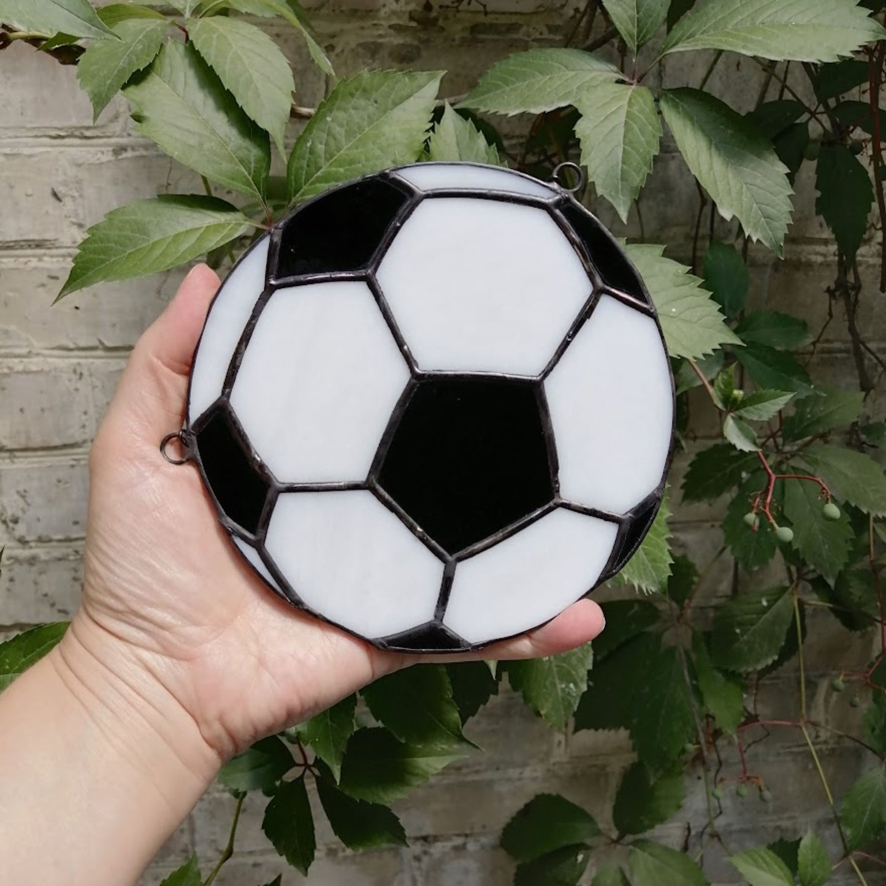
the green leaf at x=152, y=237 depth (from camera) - 37.4 centimeters
